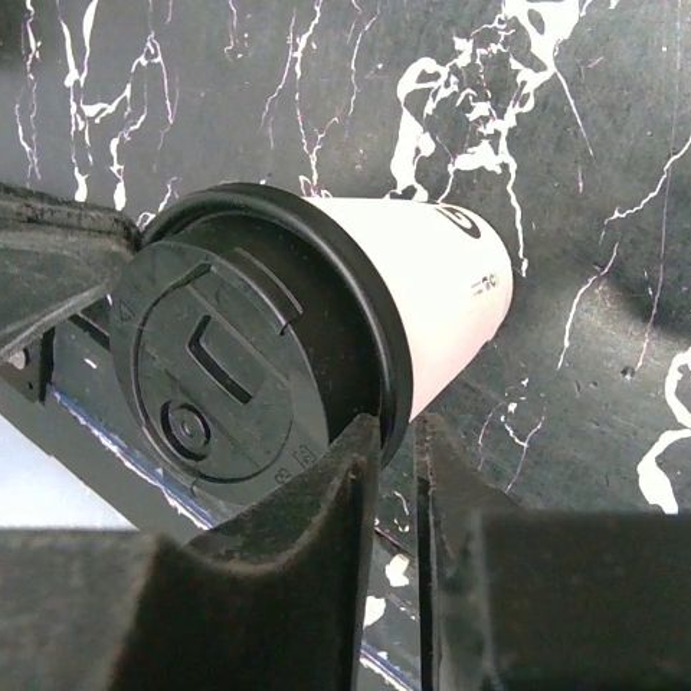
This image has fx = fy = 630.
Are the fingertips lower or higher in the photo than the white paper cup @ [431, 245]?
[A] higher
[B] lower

B

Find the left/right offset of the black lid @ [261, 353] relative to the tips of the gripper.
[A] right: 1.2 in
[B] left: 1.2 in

B

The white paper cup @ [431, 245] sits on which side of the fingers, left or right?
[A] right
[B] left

A

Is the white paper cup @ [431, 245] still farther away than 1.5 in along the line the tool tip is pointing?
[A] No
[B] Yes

B

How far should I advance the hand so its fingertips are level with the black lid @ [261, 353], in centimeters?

1.0 cm

